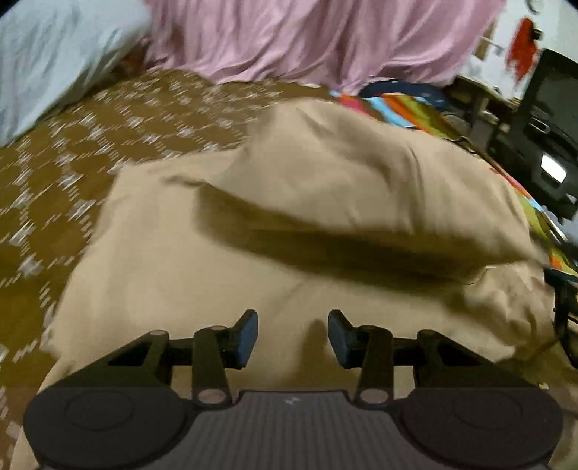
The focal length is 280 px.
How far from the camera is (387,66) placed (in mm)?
1091

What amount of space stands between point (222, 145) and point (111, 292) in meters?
0.302

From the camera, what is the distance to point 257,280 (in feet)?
0.634

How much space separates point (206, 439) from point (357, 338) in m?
0.074

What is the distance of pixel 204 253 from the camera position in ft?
0.671

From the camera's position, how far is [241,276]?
195 millimetres

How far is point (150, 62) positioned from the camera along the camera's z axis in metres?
0.901

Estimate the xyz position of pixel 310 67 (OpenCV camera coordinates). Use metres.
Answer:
(0.085, -0.711, 1.014)

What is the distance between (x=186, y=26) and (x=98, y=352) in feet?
3.651

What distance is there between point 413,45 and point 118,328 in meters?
1.531

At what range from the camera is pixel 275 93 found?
0.704m

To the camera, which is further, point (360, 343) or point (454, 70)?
point (454, 70)

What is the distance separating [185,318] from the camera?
15.7 centimetres

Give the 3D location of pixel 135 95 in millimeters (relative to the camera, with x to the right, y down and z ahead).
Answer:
(-356, -328, 509)

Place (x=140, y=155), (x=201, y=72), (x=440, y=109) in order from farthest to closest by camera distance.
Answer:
(x=440, y=109), (x=201, y=72), (x=140, y=155)

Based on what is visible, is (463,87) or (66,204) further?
(463,87)

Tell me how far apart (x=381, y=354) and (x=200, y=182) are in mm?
249

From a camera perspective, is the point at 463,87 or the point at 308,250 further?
the point at 463,87

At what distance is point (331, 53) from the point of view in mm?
1018

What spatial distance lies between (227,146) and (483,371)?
413 mm

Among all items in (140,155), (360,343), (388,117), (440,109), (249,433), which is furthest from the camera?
(440,109)

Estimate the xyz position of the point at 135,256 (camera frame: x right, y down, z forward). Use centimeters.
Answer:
(-11.5, 1.5, 18.4)

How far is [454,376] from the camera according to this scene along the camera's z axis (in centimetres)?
5.8
